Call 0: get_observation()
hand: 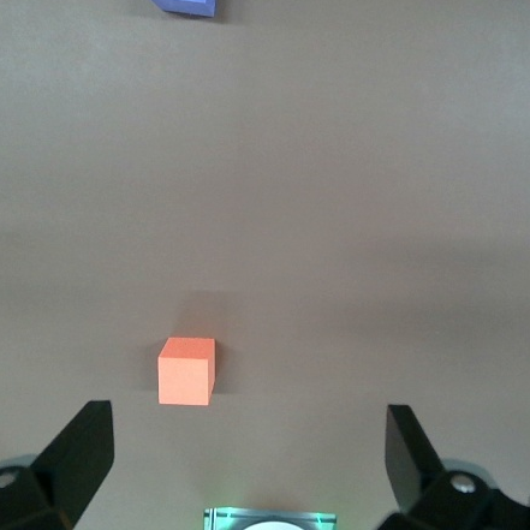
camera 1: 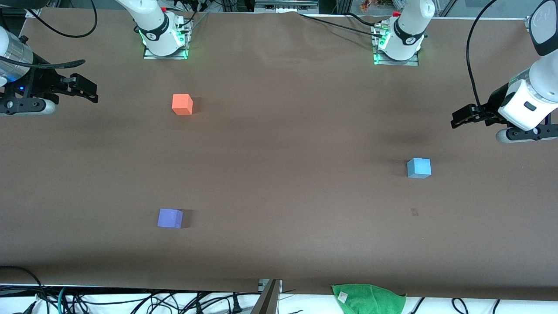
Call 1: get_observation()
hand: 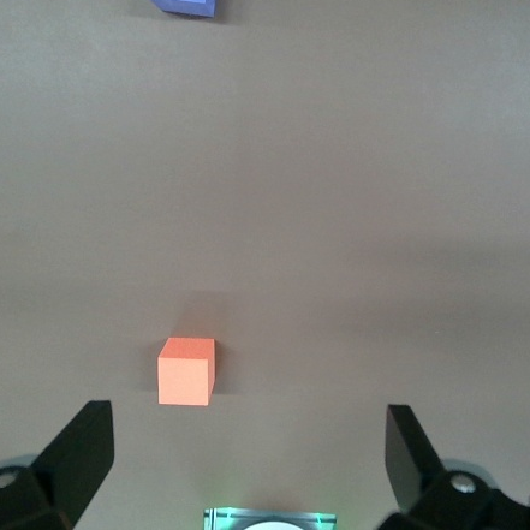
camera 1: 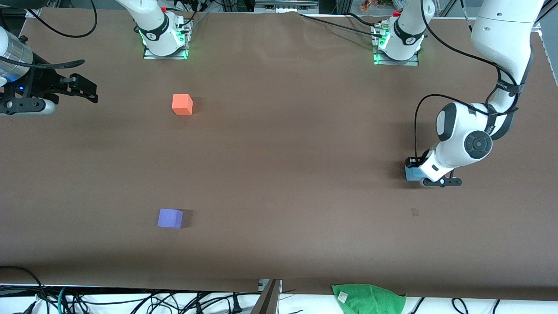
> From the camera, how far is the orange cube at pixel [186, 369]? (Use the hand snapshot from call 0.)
Its depth is about 0.564 meters.
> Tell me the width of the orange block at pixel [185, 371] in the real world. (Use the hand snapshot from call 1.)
Somewhere near 0.068 meters.
